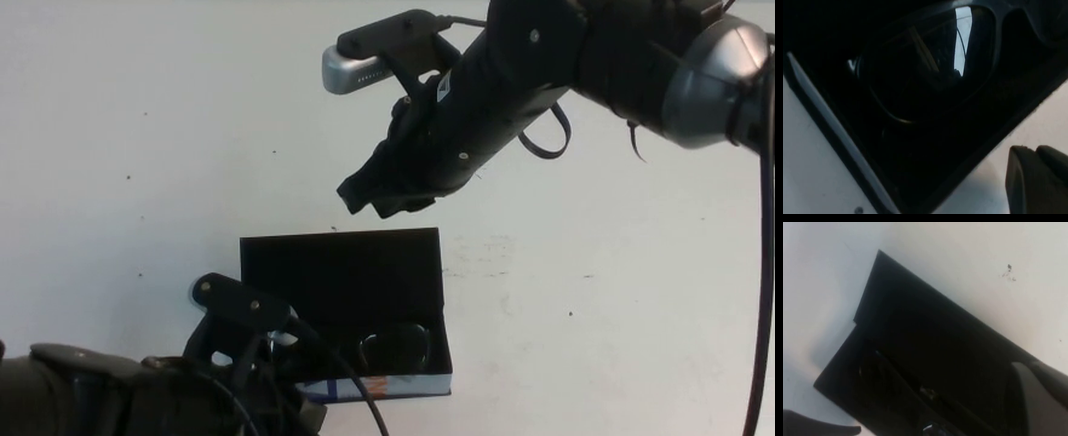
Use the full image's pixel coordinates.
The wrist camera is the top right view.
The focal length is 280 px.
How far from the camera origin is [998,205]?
0.097 m

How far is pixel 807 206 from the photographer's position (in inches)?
3.39

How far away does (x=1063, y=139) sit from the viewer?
10.8cm

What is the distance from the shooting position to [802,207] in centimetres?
8.6

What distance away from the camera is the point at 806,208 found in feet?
0.282

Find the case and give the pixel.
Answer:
(833, 116)

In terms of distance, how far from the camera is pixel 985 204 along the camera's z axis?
96mm

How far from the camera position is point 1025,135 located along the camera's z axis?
0.105 metres
